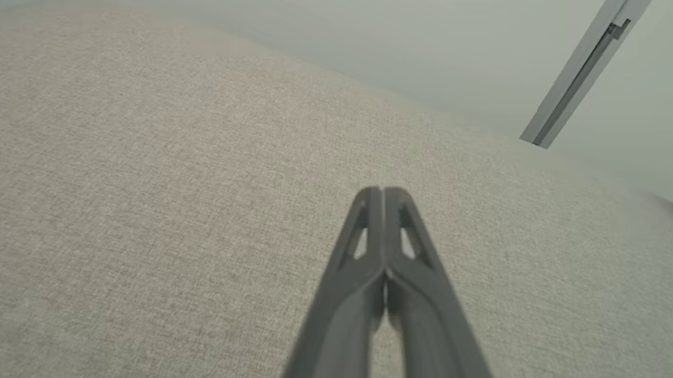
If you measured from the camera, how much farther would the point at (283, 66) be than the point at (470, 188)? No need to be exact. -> Around 10 centimetres deeper.
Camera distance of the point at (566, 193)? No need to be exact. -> About 37 centimetres.
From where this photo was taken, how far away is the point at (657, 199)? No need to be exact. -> Approximately 45 centimetres.
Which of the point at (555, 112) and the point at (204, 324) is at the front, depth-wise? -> The point at (204, 324).
